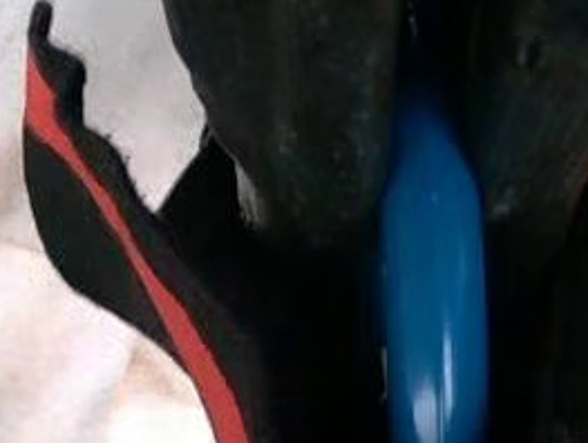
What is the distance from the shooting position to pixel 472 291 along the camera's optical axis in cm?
7.1

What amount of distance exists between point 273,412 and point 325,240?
1.5cm

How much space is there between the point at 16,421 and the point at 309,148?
0.942m

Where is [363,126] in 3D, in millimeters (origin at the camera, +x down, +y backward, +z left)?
(-7, -65, -5)

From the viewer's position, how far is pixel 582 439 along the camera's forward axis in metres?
0.072

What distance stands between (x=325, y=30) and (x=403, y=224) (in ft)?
0.058

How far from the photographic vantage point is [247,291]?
7.8 centimetres

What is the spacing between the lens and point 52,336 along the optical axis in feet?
2.976

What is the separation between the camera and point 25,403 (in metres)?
0.930

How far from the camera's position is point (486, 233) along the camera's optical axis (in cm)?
7.5

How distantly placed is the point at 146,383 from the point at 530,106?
89.6cm

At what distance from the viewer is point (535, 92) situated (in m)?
0.065

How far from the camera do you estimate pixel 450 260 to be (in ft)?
0.229

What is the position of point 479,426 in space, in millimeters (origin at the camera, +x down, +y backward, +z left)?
(17, -72, -15)

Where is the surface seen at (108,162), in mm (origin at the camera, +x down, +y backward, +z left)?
(-6, -98, 20)

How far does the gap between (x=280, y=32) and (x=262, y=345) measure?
27 millimetres

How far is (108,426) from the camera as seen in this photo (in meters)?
0.941

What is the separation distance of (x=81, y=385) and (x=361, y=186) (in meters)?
0.902
